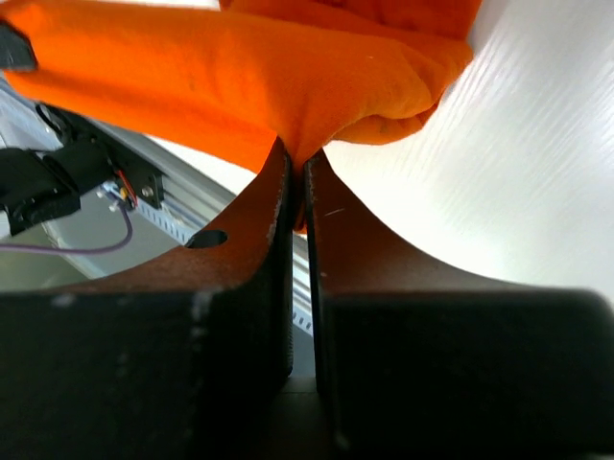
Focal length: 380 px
* **the surface at (449,137) observed depth (mm):** 246
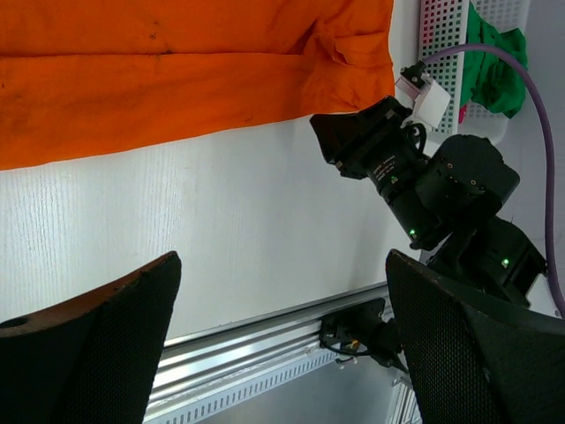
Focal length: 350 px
* **the basket at (445,25) observed depth (mm):** 578
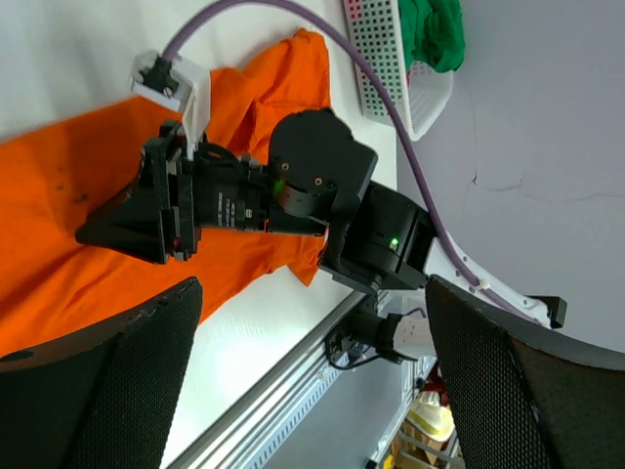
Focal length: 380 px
* **the basket at (385,58) observed depth (mm):** 584
